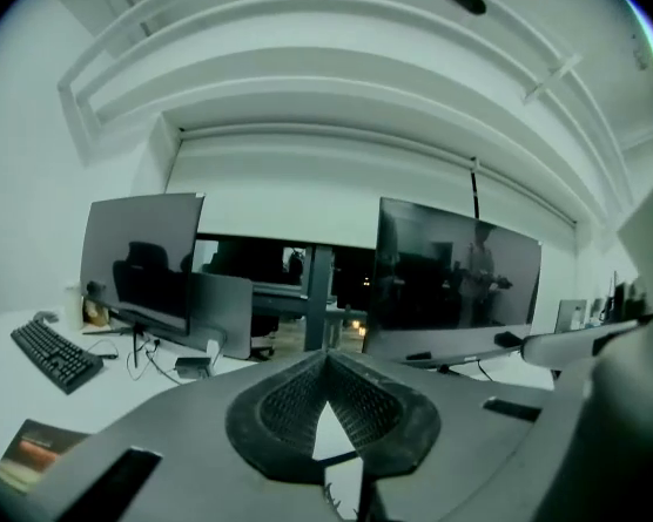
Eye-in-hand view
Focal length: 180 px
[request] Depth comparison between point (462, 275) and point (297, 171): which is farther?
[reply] point (297, 171)
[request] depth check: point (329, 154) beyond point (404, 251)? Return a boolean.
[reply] true
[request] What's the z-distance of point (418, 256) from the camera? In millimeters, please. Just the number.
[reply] 340
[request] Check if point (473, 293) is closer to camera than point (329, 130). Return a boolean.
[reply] true
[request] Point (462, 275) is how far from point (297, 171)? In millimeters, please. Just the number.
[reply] 751
